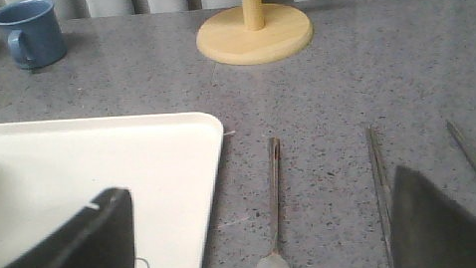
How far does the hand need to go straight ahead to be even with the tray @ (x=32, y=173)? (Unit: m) 0.288 m
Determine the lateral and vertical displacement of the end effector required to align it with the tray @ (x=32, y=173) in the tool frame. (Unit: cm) 20.6 cm to the left; 15.9 cm down
